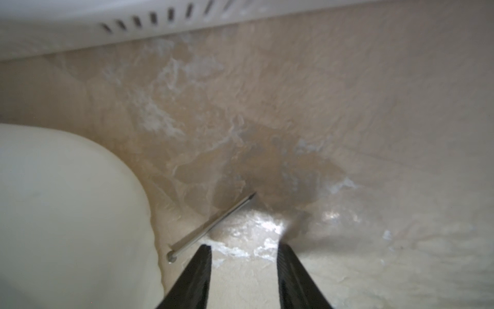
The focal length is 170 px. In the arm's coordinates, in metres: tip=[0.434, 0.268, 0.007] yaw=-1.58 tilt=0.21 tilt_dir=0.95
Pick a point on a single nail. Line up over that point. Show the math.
Single nail: pixel (211, 225)
Where the gripper would land: (246, 244)
Gap right in the image ≈ -0.021 m
Gap up in the image ≈ 0.009 m
Image right, in the arm's axes = (cos(yaw), sin(yaw)) = (cos(-1.58), sin(-1.58)) = (-0.009, -1.000)
Image up, in the arm's axes = (-sin(yaw), cos(yaw)) = (1.000, -0.009)
Move = gap right × image right + gap up × image up = -0.021 × (-0.009, -1.000) + 0.009 × (1.000, -0.009) = (0.009, 0.021) m
New position = tip + move = (0.434, 0.268) + (0.009, 0.021) = (0.443, 0.289) m
Length of the move = √(0.009² + 0.021²) = 0.023 m
Lined up before moving (within 0.02 m)? 0.023 ≥ 0.02, so no
